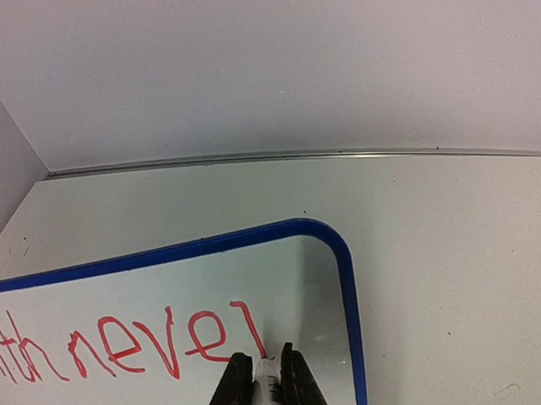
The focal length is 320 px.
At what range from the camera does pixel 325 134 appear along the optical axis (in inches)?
18.25

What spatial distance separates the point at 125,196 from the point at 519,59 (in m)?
0.627

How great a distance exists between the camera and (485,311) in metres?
0.248

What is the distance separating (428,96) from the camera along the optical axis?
14.90 inches

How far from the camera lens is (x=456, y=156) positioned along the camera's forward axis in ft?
1.302

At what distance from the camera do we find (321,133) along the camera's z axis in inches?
18.24

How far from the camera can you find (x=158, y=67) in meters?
0.422

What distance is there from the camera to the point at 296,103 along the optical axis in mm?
433

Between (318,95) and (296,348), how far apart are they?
0.361 meters

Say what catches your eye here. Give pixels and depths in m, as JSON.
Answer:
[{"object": "white-barrelled marker", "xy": [268, 389], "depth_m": 0.075}]

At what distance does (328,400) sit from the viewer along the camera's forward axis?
140 millimetres

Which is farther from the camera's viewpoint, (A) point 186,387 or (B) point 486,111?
(B) point 486,111

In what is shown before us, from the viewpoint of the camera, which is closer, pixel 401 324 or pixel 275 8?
pixel 401 324

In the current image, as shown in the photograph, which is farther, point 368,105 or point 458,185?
point 368,105

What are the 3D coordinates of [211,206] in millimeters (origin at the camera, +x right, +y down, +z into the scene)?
(-81, 5, 430)

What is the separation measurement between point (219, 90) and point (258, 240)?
0.372m

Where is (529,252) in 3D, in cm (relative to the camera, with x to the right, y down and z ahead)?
(29.3, 5.5, 27.3)

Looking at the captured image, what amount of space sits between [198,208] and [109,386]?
0.311m
